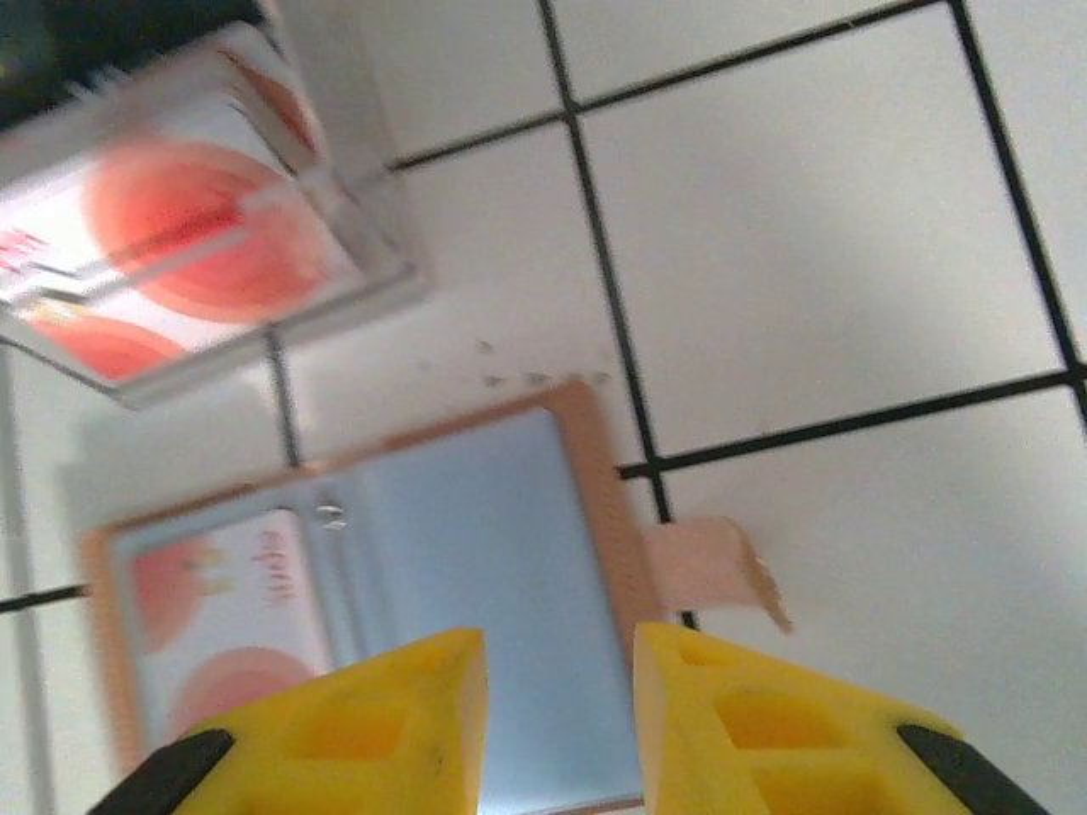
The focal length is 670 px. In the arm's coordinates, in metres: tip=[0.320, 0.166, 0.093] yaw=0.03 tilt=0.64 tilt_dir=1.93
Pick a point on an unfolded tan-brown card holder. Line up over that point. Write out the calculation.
Unfolded tan-brown card holder: at (484, 559)
Going straight down, the gripper lands at: (629, 590)
Error right in the picture ≈ -0.037 m
Error up in the picture ≈ 0.008 m
Picture right, in the arm's axes = (cos(yaw), sin(yaw)) = (cos(0.03), sin(0.03)) = (1.000, 0.030)
Picture up, in the arm's axes = (-sin(yaw), cos(yaw)) = (-0.030, 1.000)
Move = error right × picture right + error up × picture up = -0.037 × (1.000, 0.030) + 0.008 × (-0.030, 1.000) = (-0.037, 0.007) m
Target = tip + move = (0.320, 0.166) + (-0.037, 0.007) = (0.283, 0.173) m
Length of the move = √((-0.037)² + 0.007²) = 0.038 m
Lined up before moving (within 0.02 m)? 0.038 ≥ 0.02, so no
